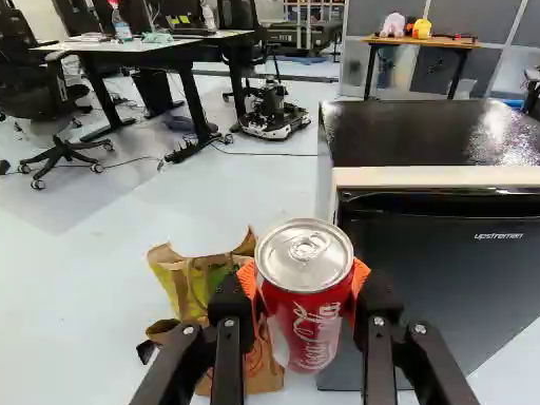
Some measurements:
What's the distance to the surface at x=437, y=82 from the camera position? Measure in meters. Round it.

2.71 meters

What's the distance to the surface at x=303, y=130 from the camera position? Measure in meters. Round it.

2.55 meters

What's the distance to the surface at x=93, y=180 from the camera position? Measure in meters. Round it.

2.08 meters

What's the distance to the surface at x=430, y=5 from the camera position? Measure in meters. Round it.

2.47 meters

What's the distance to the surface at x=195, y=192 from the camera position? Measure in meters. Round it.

1.82 meters

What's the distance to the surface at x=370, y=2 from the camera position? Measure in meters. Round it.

2.71 meters

